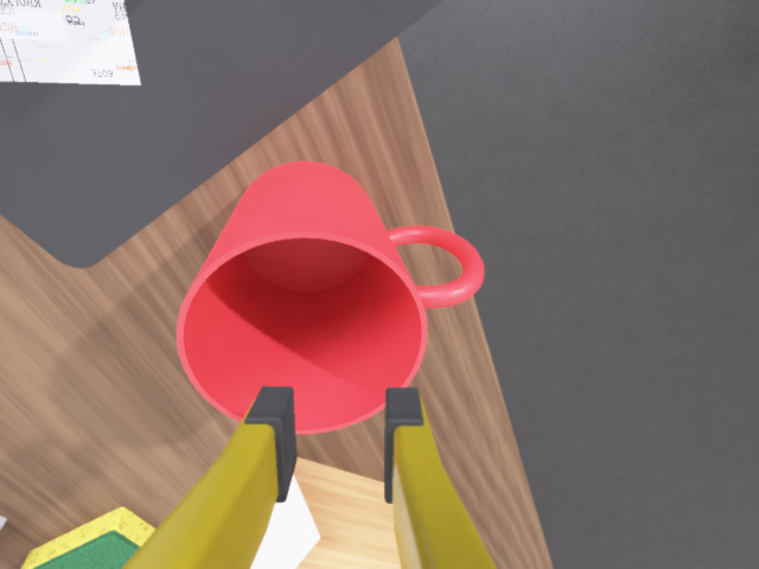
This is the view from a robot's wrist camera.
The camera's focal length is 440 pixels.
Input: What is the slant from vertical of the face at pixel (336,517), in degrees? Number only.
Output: 0
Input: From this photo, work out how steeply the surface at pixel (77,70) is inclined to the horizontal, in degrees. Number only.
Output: 0
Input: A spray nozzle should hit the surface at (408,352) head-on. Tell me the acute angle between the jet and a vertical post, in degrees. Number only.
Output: 88
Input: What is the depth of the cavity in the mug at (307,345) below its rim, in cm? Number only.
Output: 11.6
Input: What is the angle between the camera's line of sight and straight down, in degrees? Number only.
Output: 30
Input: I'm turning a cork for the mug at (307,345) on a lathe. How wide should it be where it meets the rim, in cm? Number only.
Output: 9.1
